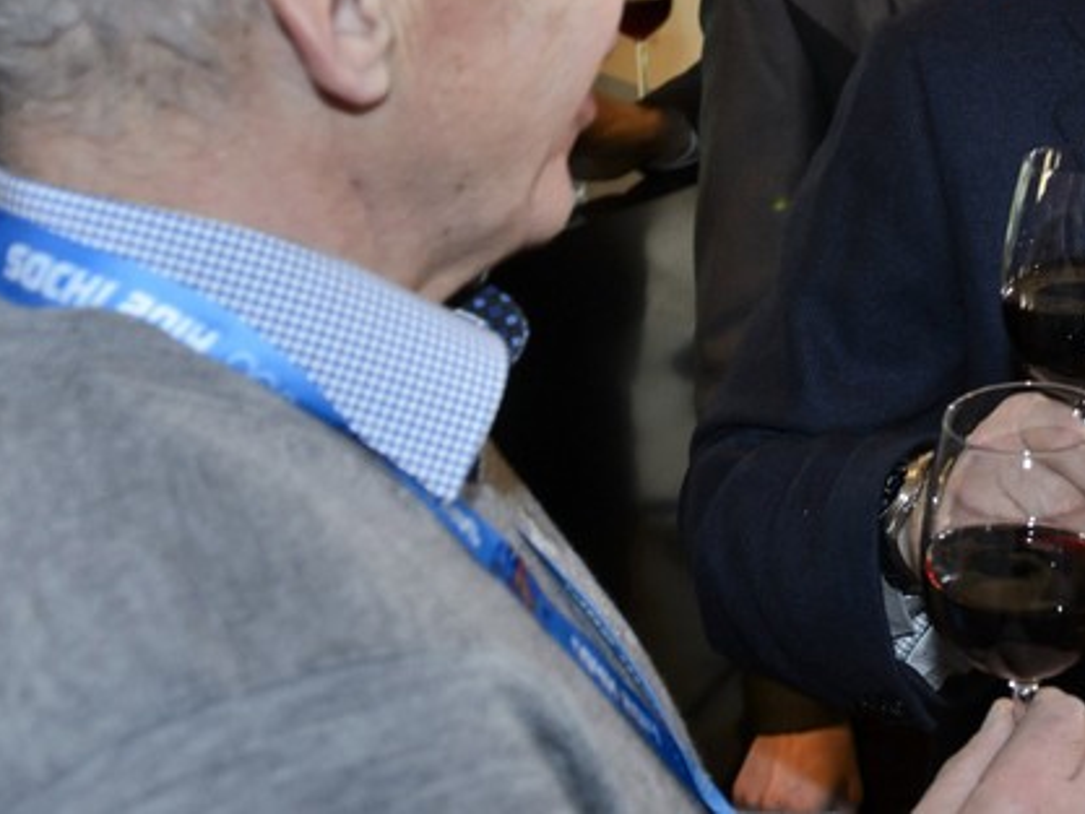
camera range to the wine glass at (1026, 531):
140.4 cm
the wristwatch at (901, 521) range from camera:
157.3 cm
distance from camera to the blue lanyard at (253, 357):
117.2 cm
